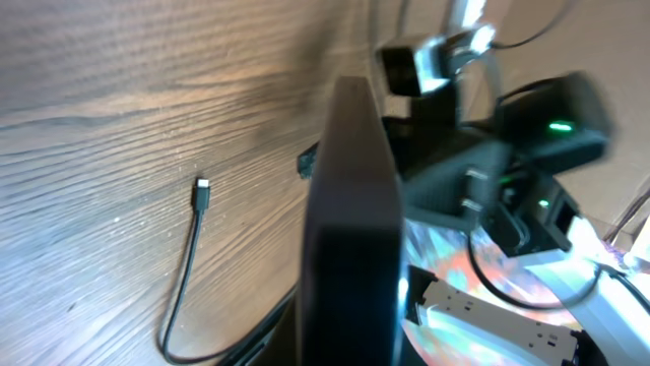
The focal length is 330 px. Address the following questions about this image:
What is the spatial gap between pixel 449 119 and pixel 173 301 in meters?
0.288

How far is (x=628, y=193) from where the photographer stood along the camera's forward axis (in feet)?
2.546

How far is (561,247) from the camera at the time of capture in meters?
0.293

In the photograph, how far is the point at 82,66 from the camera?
0.167 meters

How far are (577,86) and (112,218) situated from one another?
0.337 meters

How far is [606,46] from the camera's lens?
0.695m

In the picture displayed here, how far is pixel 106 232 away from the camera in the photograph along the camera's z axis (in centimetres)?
21.9

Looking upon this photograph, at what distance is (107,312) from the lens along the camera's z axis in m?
0.250

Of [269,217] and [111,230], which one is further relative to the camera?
[269,217]

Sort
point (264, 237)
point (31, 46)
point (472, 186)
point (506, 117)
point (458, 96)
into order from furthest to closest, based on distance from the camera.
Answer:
point (264, 237) → point (506, 117) → point (458, 96) → point (472, 186) → point (31, 46)

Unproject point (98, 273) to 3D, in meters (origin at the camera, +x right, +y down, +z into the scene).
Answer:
(-0.159, 0.063, 0.228)

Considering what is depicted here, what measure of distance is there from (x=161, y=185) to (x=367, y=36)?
0.259 meters

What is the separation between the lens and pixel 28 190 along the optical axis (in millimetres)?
173

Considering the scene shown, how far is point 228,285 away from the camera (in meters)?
0.364

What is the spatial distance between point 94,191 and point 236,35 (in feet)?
0.450

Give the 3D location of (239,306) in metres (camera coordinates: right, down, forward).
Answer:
(-0.107, 0.151, 0.406)

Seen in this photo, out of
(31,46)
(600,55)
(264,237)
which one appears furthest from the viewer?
(600,55)

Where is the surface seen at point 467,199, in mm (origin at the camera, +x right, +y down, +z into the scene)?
(89, 10, 207)

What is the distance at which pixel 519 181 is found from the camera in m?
0.290

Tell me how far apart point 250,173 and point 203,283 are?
122 mm

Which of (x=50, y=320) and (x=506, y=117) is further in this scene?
(x=506, y=117)

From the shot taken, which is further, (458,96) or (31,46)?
(458,96)
